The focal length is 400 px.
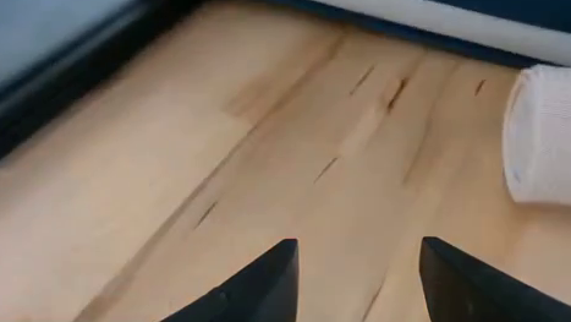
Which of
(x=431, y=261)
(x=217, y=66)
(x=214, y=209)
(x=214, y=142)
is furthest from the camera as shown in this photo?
(x=217, y=66)

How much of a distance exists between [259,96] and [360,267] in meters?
0.11

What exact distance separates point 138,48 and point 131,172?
0.10 m

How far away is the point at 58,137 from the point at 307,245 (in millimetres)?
149

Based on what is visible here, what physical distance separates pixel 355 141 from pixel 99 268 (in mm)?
127

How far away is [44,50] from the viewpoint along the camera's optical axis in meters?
0.25

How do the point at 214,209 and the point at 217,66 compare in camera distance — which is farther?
the point at 217,66

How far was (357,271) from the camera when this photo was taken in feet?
0.51

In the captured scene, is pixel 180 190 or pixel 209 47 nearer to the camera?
pixel 180 190

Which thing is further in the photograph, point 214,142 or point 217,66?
point 217,66

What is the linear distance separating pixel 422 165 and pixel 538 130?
55 millimetres

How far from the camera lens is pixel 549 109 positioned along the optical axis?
14.0cm

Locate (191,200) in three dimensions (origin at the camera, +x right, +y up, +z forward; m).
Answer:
(-0.043, -0.018, 0.187)

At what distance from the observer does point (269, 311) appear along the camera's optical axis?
0.07 metres

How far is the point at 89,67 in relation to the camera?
0.24 m

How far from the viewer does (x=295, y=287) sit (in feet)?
0.30

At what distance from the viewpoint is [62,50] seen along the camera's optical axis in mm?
249

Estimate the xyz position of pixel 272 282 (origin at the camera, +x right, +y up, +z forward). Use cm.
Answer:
(-0.2, -2.3, 7.6)

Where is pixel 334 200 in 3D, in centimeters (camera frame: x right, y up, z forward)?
(2.2, -1.8, 17.7)

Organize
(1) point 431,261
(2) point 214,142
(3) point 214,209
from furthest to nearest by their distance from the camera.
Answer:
(2) point 214,142 > (3) point 214,209 > (1) point 431,261

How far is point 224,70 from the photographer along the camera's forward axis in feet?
0.80

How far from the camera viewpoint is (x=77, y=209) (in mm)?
191
